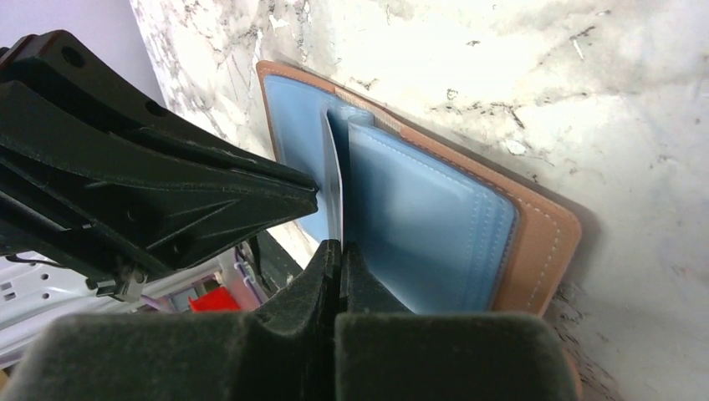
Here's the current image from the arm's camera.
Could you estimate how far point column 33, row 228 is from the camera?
5.4 inches
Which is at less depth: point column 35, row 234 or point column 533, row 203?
Point column 533, row 203
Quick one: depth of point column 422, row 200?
4.3 inches
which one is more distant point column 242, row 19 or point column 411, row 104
Point column 242, row 19
